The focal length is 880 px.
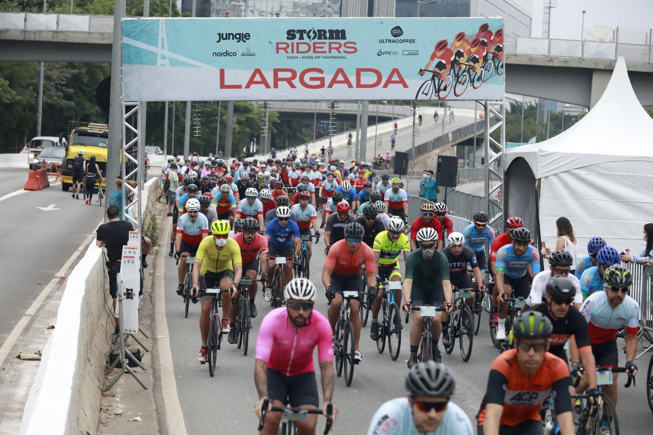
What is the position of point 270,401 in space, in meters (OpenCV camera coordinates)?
(-0.38, 1.26, 6.03)

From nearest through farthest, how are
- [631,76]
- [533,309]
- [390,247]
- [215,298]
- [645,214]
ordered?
[533,309] < [215,298] < [390,247] < [645,214] < [631,76]

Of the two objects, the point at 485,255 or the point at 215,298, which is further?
the point at 485,255

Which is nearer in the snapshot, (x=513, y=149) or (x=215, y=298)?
(x=215, y=298)

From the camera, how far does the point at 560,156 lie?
17.2 metres

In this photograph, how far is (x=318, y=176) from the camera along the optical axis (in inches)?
1308

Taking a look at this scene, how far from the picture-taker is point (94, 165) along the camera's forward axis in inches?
1300

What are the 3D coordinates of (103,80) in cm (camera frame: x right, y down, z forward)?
(-445, -273, 1759)

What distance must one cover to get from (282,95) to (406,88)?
2.55 metres

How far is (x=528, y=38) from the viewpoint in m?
30.9

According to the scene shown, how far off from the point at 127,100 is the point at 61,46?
806 inches

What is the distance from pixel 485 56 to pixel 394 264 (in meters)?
6.93

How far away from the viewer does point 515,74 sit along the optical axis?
3164 cm

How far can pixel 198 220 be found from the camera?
573 inches

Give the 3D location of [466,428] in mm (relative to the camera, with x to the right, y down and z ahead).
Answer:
(693, 1044, 4355)

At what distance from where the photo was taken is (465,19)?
1772 centimetres

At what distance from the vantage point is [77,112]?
73312 millimetres

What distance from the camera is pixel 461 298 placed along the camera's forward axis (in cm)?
1240

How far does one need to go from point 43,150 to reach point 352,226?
134ft

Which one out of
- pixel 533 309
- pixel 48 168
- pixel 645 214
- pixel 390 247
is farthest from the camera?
pixel 48 168

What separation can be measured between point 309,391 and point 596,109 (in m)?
14.8

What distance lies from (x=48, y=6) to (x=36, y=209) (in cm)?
5083

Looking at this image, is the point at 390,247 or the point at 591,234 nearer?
the point at 390,247
